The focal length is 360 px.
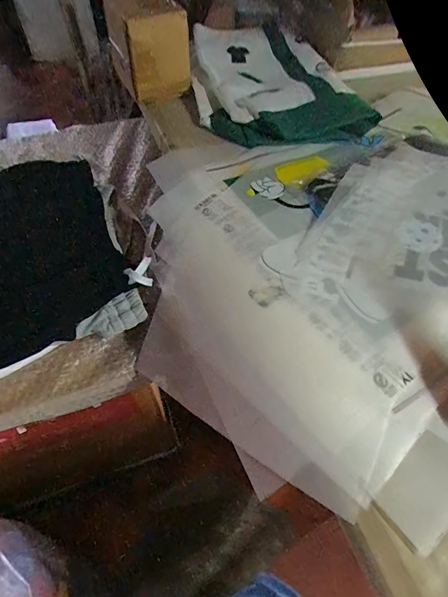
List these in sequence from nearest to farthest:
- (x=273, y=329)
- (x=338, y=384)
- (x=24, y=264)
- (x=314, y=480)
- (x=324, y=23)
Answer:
(x=314, y=480), (x=338, y=384), (x=273, y=329), (x=24, y=264), (x=324, y=23)

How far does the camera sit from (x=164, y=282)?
0.461 meters

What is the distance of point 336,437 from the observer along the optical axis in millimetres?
310

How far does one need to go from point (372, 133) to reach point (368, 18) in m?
0.260

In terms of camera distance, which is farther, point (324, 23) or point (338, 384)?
point (324, 23)

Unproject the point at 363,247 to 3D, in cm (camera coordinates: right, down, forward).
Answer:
(16.4, -5.9, 42.9)

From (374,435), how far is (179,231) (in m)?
0.329

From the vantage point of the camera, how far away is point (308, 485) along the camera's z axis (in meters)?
0.297

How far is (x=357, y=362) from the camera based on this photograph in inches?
13.84

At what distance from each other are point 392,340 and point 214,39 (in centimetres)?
68.1

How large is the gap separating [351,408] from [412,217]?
26.1cm

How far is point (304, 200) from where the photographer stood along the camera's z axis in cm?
49.4

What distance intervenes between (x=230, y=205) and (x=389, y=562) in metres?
0.403

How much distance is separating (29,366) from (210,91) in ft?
1.774

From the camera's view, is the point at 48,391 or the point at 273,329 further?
the point at 48,391

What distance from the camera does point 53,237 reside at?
57.4 cm

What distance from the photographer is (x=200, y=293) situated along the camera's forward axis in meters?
0.436

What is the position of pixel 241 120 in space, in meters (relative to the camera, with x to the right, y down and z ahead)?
(0.029, -0.283, 0.581)

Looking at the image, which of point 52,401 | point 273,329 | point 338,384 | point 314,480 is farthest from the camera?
point 52,401

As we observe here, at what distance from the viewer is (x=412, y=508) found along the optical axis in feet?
0.918

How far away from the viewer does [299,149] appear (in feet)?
1.879

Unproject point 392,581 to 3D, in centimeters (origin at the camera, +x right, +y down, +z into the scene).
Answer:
(12.0, 20.1, 25.9)
